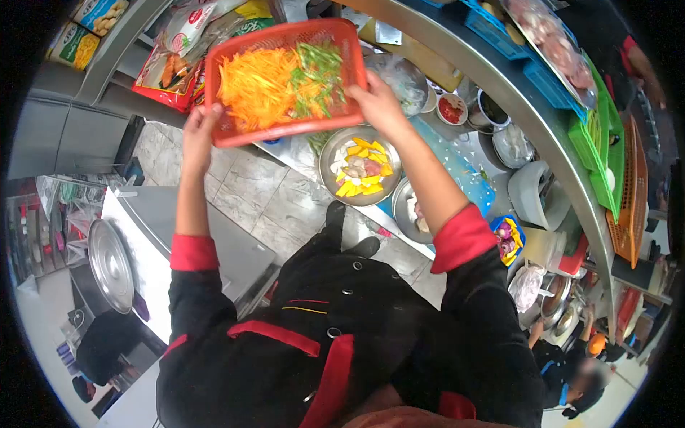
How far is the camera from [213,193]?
1469 millimetres

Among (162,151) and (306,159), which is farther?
(162,151)

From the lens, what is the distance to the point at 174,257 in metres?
0.31

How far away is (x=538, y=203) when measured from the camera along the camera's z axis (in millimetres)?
490

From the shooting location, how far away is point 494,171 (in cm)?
65.3

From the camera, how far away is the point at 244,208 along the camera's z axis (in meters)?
1.51

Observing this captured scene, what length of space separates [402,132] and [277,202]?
128.7cm

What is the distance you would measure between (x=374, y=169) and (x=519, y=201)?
54.1 cm

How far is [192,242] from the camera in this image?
31.5cm

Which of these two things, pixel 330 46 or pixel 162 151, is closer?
pixel 330 46

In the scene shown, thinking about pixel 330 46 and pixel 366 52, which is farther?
pixel 366 52

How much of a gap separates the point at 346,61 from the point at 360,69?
78 millimetres

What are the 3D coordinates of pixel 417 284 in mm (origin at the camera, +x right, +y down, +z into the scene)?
(571, 538, 1575)

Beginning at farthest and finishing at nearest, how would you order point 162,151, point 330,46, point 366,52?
point 162,151, point 366,52, point 330,46

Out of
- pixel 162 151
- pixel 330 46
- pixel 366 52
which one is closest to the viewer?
pixel 330 46

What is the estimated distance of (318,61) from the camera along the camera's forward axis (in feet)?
1.23

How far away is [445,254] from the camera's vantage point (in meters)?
0.33

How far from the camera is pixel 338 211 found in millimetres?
1432

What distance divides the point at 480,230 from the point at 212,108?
49.7 cm

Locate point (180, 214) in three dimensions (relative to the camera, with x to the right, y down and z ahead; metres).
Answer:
(-0.281, 0.000, 0.311)

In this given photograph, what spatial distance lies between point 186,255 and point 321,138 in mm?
473

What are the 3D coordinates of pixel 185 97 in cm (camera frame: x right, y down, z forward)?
(-38.2, -28.1, 38.1)

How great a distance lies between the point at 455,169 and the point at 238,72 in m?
0.65
